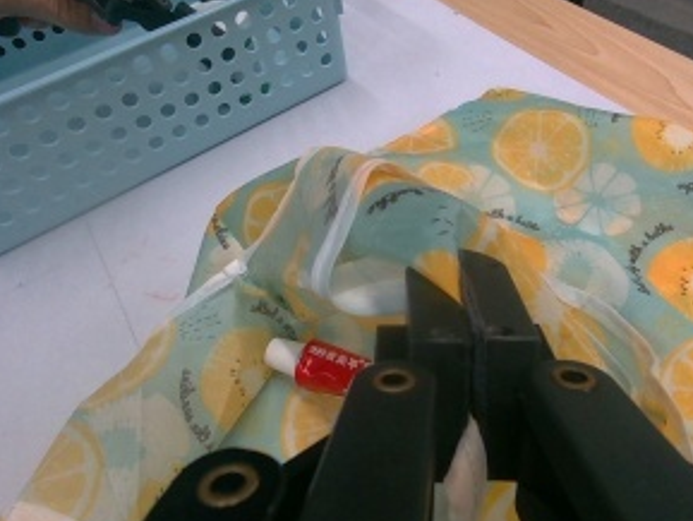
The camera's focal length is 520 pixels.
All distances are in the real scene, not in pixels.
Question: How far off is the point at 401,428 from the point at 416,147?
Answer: 9.5 inches

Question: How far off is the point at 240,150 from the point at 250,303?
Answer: 5.8 inches

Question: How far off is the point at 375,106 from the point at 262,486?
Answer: 12.3 inches

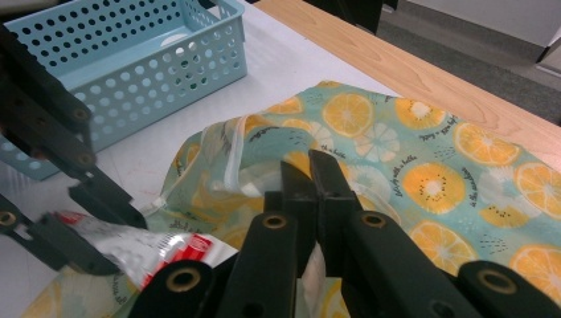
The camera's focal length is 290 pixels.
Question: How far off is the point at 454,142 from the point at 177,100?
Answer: 11.4 inches

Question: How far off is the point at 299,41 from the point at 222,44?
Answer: 5.4 inches

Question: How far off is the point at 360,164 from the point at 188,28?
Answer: 14.6 inches

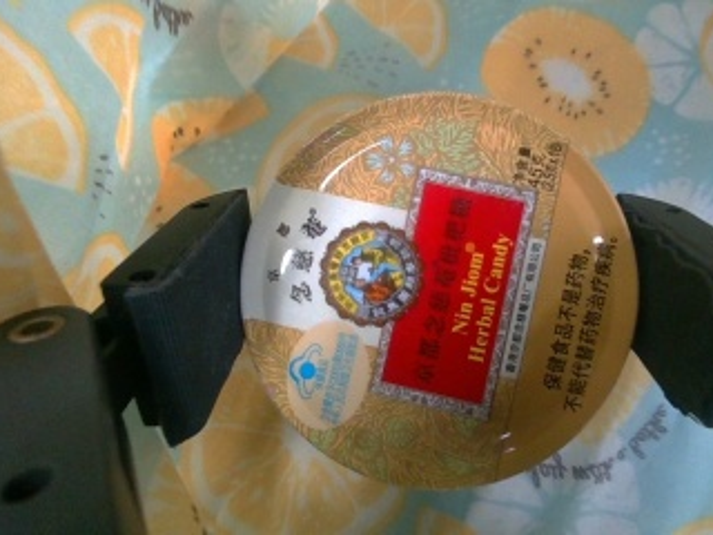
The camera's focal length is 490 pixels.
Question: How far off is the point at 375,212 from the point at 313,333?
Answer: 0.9 inches

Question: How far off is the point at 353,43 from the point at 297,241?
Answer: 3.3 inches

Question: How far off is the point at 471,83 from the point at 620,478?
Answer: 4.3 inches

